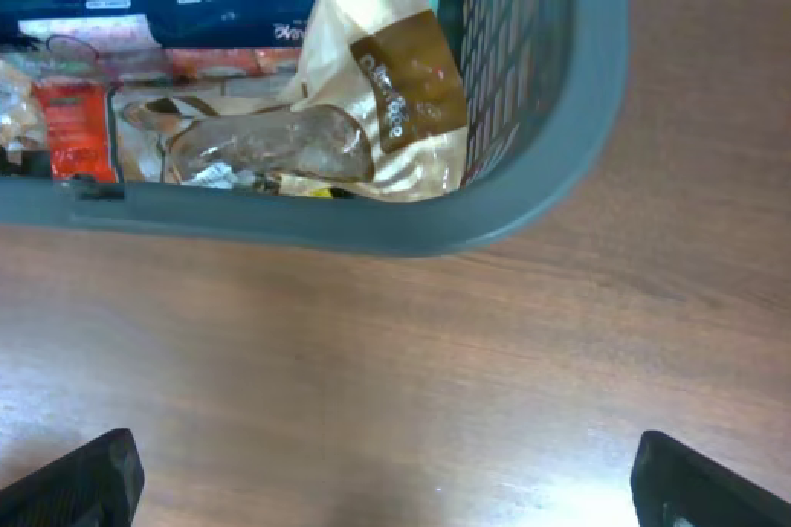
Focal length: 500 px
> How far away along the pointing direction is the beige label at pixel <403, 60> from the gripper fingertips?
24.0 cm.
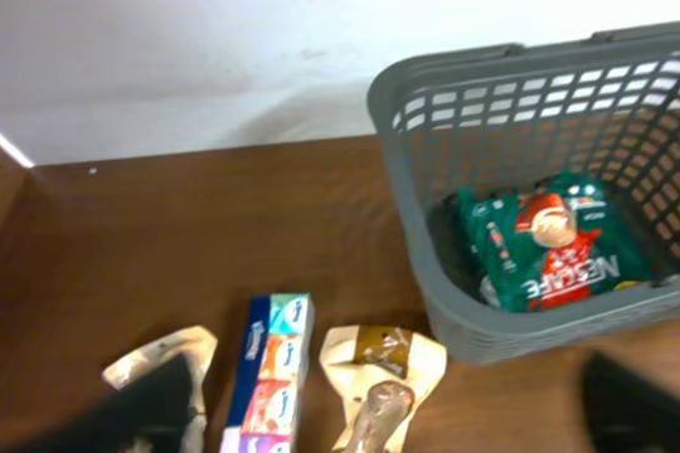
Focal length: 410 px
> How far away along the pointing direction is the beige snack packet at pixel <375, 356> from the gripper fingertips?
29.4 cm.
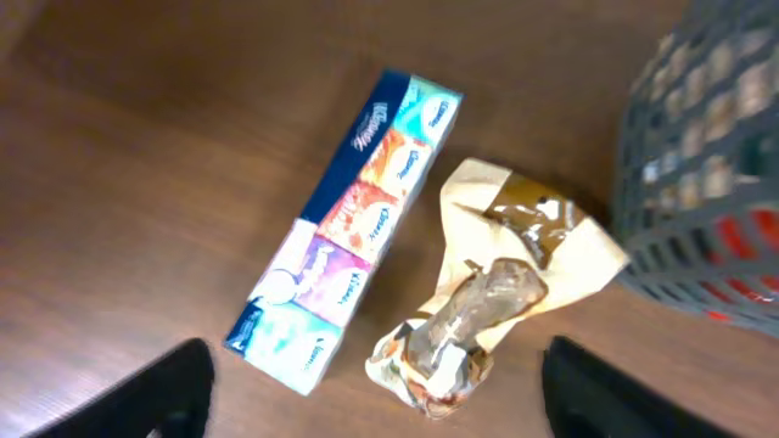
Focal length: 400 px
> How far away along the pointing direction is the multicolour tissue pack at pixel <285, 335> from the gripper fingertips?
15.0 cm.
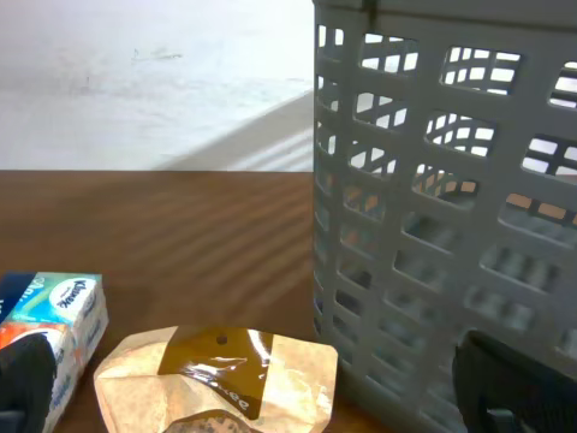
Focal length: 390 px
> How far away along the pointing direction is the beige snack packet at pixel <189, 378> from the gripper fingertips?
9.4 cm.
